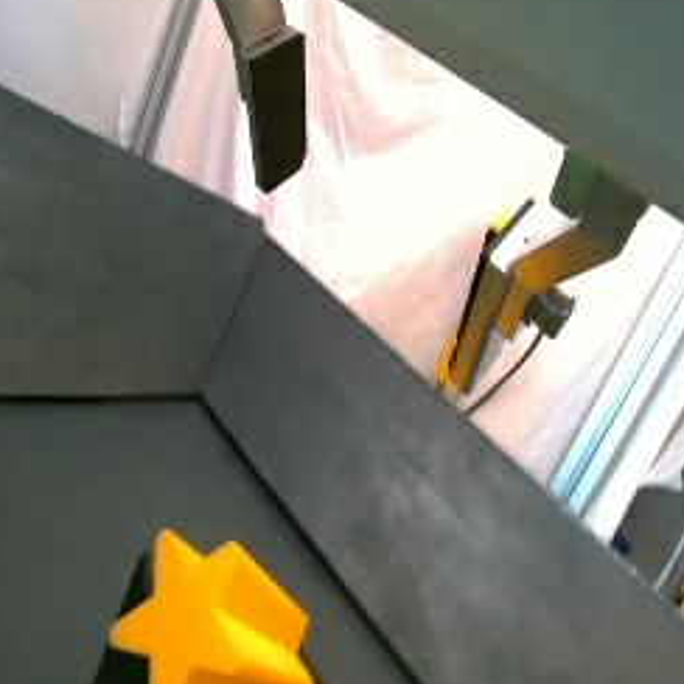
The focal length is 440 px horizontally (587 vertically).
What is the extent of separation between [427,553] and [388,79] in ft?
1.828

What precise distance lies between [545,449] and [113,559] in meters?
0.484

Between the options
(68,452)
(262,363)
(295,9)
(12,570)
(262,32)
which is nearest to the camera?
(262,32)

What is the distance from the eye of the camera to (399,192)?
27.00 inches

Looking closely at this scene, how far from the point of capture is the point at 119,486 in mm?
363

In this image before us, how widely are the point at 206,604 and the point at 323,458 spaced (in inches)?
12.62

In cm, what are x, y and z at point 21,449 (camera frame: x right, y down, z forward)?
(-24.9, 6.3, 33.4)

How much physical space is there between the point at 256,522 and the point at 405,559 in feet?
0.486

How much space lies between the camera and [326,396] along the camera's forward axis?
1.716ft

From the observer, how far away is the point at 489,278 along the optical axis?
0.108m

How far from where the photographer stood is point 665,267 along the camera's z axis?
0.497 metres

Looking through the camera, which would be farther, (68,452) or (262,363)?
(262,363)

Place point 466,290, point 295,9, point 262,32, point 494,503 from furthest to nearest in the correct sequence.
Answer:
point 295,9 → point 466,290 → point 494,503 → point 262,32

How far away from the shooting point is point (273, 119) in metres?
0.140

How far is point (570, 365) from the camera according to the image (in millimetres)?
545

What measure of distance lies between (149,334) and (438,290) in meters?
0.383

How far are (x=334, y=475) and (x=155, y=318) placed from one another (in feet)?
0.777

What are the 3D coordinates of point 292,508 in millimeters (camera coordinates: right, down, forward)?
(-51, 130, 456)

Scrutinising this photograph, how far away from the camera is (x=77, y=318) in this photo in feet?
1.344

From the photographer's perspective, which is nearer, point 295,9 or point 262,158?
point 262,158

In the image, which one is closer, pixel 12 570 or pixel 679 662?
pixel 12 570

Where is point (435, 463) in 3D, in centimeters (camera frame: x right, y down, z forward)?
(10.2, 10.0, 47.9)

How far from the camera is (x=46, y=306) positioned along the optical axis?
0.387 meters
